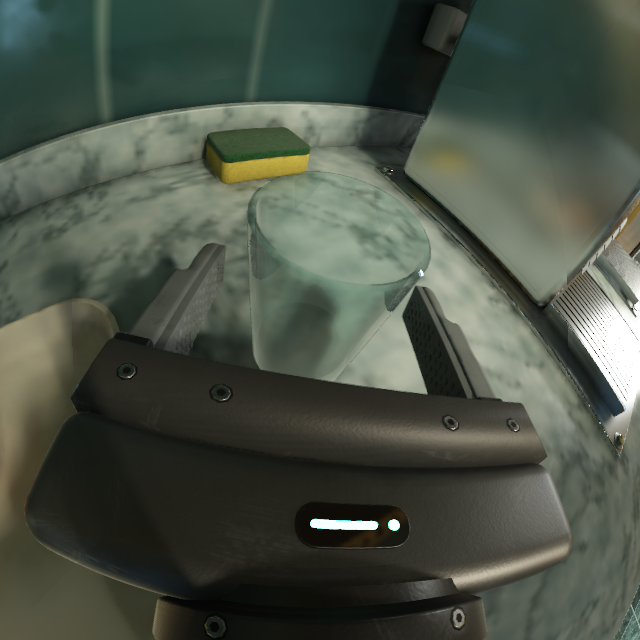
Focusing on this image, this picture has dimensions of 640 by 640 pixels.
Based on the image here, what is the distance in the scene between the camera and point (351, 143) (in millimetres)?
384

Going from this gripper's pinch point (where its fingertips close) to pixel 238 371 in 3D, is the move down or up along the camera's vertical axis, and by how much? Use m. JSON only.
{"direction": "down", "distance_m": 0.029}

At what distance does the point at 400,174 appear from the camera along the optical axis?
13.93 inches

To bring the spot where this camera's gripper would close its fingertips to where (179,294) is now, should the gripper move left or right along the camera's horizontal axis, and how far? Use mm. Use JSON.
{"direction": "left", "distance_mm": 48}

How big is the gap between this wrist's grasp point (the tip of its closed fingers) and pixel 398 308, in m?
0.10

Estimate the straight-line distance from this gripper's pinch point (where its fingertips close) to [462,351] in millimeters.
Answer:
74

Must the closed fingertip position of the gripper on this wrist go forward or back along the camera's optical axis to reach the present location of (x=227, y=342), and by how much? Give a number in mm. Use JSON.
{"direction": "forward", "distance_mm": 28}

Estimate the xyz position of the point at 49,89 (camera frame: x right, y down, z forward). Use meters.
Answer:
(-0.230, -0.196, 0.144)

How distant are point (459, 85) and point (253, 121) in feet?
0.72

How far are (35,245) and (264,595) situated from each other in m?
0.30

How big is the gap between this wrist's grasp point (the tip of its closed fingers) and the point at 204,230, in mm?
131

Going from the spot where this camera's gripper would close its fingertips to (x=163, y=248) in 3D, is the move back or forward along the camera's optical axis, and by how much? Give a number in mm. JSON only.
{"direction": "forward", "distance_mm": 59}

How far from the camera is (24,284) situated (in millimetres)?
163

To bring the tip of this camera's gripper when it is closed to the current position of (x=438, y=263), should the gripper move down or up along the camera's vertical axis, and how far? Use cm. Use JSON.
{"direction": "up", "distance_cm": 3.3}

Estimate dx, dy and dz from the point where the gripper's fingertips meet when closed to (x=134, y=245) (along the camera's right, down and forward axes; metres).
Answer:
(-0.141, -0.038, 0.055)

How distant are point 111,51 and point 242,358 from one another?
0.928 feet

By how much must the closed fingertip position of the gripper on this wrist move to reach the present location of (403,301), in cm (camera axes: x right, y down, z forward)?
(6.3, 0.5, 8.0)

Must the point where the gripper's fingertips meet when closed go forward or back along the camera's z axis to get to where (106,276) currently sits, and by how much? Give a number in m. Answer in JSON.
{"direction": "forward", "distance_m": 0.034}

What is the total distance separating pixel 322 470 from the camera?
5.0 cm

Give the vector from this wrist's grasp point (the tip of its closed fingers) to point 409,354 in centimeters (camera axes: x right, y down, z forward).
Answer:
(6.0, 4.2, 5.3)
